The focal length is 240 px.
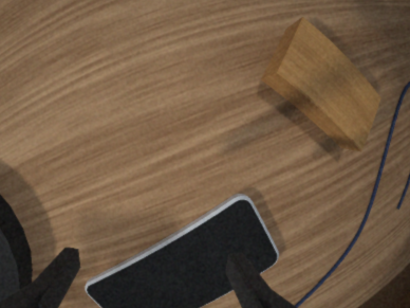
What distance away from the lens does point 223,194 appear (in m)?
0.159

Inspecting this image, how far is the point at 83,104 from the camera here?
0.135m

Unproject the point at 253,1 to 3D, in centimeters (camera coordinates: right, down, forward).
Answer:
(4.1, -11.0, 14.7)

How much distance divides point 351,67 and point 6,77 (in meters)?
0.247

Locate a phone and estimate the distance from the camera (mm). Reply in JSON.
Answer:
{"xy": [184, 268], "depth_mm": 152}

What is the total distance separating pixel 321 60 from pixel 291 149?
65 millimetres

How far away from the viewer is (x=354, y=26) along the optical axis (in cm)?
16.5

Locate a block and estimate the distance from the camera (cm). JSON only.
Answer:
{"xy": [324, 85], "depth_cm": 13.5}

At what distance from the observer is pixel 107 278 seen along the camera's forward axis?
0.471 feet

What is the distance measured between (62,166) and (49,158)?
1.1 cm

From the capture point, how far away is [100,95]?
13.6cm

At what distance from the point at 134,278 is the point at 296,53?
184 millimetres

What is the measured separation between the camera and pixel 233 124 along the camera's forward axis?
0.505 ft

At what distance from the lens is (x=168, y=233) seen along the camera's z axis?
15.5cm

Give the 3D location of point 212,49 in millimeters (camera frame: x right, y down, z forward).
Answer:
(7, -69, 146)

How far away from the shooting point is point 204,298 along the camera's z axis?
15.9 centimetres
